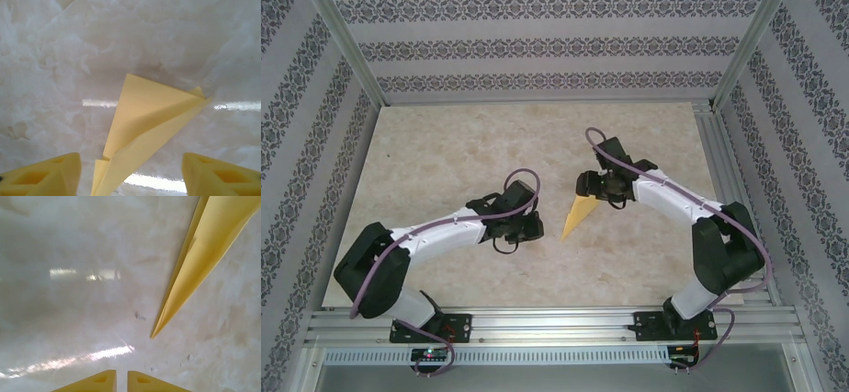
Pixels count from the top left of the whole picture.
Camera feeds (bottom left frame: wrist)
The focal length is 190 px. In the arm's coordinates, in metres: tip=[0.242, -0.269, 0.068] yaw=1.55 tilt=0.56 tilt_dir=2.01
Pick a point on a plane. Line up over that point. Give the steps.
Plane: at (210, 251)
Going straight down, the gripper lands at: (85, 341)
Gap right in the image ~ 0.125 m
Gap up in the image ~ 0.071 m
Image right, in the arm's axes = (cos(yaw), sin(yaw)) = (cos(1.55), sin(1.55)) = (0.021, 1.000)
Image up, in the arm's axes = (-sin(yaw), cos(yaw)) = (-1.000, 0.021)
Move = gap right * image right + gap up * image up = 0.125 * (0.021, 1.000) + 0.071 * (-1.000, 0.021) = (-0.068, 0.126) m
Target = tip + move = (0.242, -0.269) + (-0.068, 0.126) = (0.174, -0.143) m
Distance to move = sqrt((-0.068)**2 + 0.126**2) = 0.143 m
Lined up to begin with (within 0.02 m)? 0.143 >= 0.02, so no
